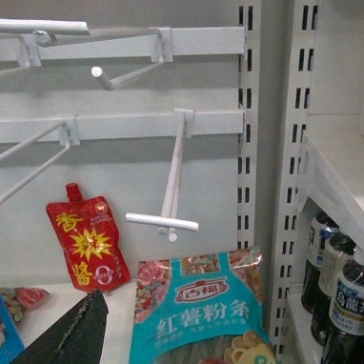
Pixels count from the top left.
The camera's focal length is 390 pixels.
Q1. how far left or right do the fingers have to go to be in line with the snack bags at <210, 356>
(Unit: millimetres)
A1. 25 to the left

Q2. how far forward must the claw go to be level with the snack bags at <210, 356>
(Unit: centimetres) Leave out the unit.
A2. 22.2

